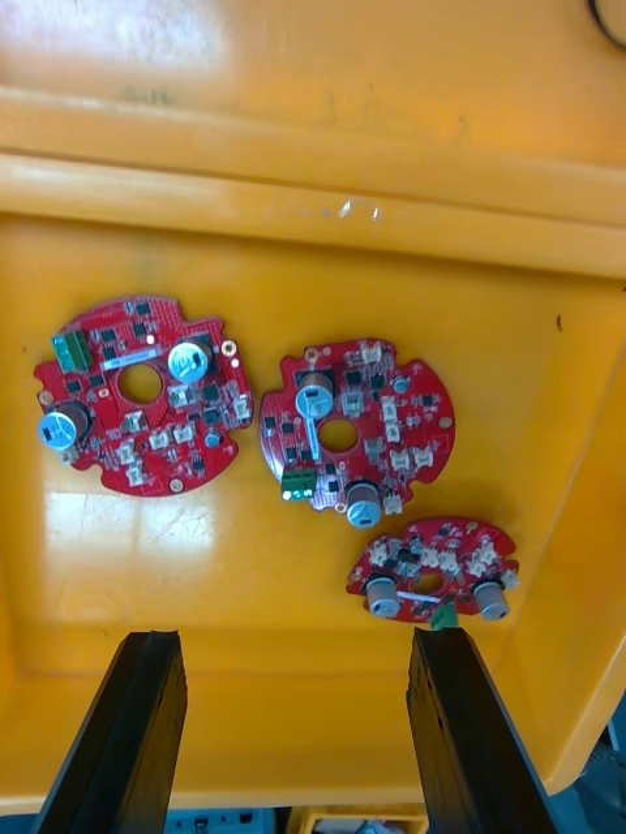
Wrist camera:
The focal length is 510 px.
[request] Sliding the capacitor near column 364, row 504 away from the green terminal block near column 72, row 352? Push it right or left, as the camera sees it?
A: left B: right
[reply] B
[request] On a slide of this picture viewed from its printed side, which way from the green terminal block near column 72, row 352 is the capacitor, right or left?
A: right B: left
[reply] A
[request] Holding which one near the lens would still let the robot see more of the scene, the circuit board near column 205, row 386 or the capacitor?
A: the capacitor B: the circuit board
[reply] A
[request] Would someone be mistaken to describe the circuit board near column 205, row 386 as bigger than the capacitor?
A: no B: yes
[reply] A
